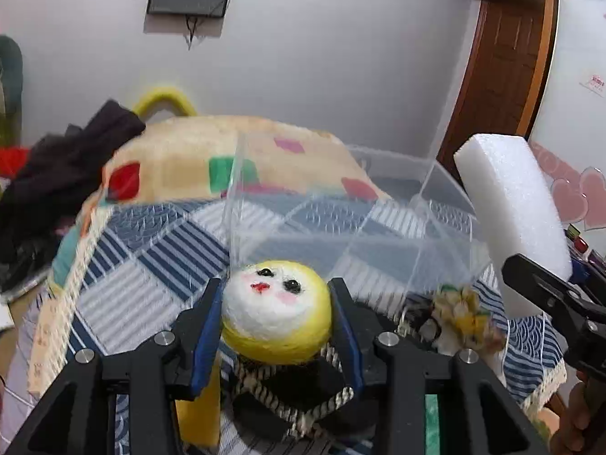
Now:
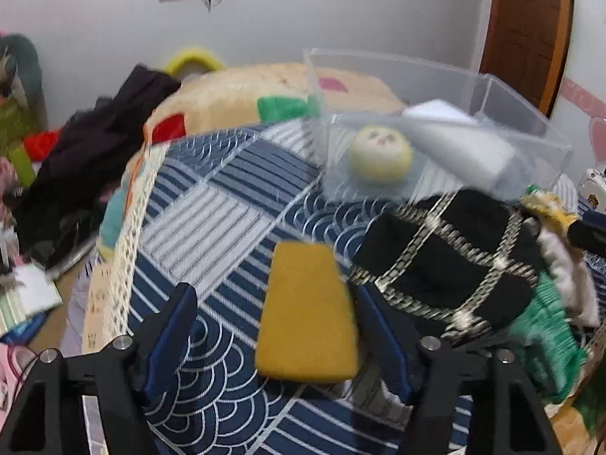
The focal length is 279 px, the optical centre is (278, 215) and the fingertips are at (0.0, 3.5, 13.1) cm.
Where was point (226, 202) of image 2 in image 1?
[148, 281]
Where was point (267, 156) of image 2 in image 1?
[190, 240]
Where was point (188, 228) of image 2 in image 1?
[115, 300]
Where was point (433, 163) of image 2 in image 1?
[350, 256]
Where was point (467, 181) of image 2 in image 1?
[382, 274]
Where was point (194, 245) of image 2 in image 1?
[117, 317]
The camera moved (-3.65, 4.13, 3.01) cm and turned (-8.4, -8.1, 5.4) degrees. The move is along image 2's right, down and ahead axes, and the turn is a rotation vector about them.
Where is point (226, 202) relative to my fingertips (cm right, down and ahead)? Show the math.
In image 1: (148, 281)
Lens distortion: too large to triangulate
Depth ≈ 20.1 cm
Right of the camera = (x − centre x) × depth ÷ focal length = (226 − 278) × 20.1 ÷ 279 = -3.7 cm
Down from the camera = (y − centre y) × depth ÷ focal length = (202 − 215) × 20.1 ÷ 279 = -0.9 cm
From the fingertips = (right, down, depth) − fingertips = (-3.7, -0.9, 20.1) − (0.0, 3.5, 13.1) = (-3.7, -4.4, 7.0) cm
Would the fingertips close on that exact spot? no
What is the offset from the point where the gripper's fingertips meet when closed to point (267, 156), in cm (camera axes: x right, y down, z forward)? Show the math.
In image 1: (190, 240)
Lens distortion: small
Without the rotation = (190, 240) rotated by (8.4, 8.1, -5.4) degrees = (233, 205)
Shift in y = 205 − 156 = 49 px
Pixels from centre = 205 − 215 = -10 px
Depth = (focal length × move down − pixels from centre × move ahead) ÷ shift = (279 × 4.13 − (-10) × 3.01) ÷ 49 = (1152.27 − (-30.1)) ÷ 49 = 1182.37 ÷ 49 = 24.1 cm
Right of the camera = (x − centre x) × depth ÷ focal length = (267 − 278) × 24.1 ÷ 279 = -1.0 cm
Down from the camera = (y − centre y) × depth ÷ focal length = (156 − 215) × 24.1 ÷ 279 = -5.1 cm
From the fingertips = (right, down, depth) − fingertips = (-1.0, -5.1, 24.1) − (0.0, 3.5, 13.1) = (-1.0, -8.6, 11.0) cm
Would the fingertips close on that exact spot? no
